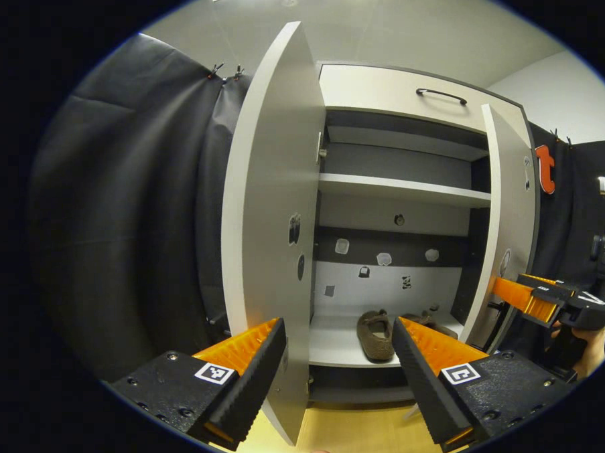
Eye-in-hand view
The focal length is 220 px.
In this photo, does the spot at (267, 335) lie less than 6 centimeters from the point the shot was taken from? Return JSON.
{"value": false}
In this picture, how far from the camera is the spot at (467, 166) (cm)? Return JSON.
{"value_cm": 50.3}
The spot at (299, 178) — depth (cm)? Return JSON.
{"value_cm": 23.6}
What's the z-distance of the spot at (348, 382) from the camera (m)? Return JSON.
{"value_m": 0.444}
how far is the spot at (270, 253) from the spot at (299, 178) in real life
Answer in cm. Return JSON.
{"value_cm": 11.2}
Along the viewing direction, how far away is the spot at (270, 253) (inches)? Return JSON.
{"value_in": 6.5}
